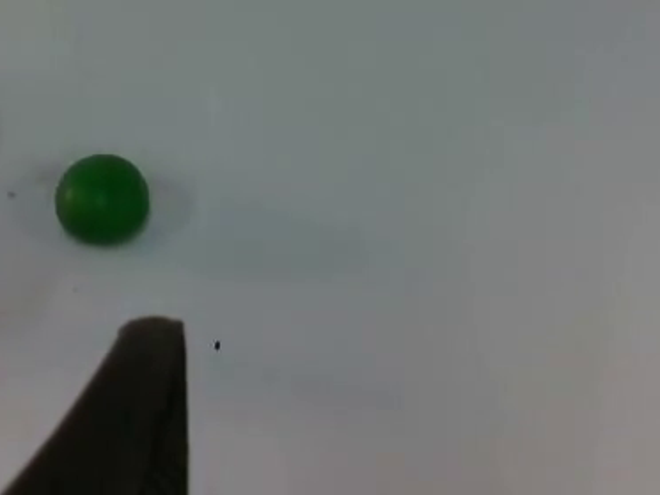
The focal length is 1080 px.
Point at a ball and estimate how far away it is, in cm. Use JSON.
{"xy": [102, 201], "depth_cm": 50.0}
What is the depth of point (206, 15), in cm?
62.2
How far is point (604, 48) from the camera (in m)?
0.61
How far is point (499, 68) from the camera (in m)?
0.60
